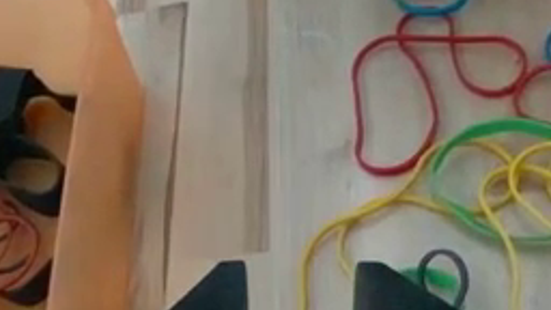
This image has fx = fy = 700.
Seen from the camera, which is farther off, the surface at (186,61) or the surface at (186,272)?
Of the surface at (186,61) and the surface at (186,272), the one with the larger depth is the surface at (186,61).
Which is nearer to us in this shot, the surface at (222,80) or the surface at (328,280)?
From the camera's viewpoint, the closer of the surface at (222,80) and the surface at (328,280) is the surface at (328,280).
Tell me the distance between the camera and the surface at (31,57).
The camera sees the surface at (31,57) at a depth of 33.6 cm.
Depth estimate for the surface at (136,93), please.
Relative to the camera, the surface at (136,93) sits at a depth of 33.6 cm.
